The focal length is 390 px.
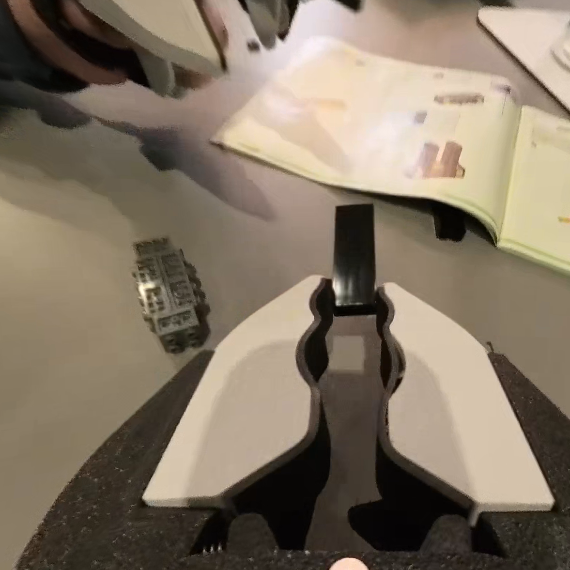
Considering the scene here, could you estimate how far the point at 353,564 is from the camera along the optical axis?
4.8cm

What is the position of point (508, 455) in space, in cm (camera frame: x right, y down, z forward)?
(4.0, 3.1, 6.1)

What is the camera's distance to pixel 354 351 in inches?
7.06

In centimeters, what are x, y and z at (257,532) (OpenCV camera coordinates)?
(-0.3, 3.7, 5.7)

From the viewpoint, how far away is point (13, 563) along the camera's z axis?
13.4cm

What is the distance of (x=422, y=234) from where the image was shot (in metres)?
0.226

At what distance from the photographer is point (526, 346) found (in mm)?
182

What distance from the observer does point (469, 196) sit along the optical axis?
0.219 meters

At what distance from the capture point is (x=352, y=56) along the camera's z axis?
0.342 m

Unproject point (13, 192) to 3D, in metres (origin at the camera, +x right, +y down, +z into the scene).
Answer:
(-0.132, -0.045, 0.230)

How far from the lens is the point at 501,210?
0.231 meters

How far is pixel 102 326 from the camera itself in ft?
0.608
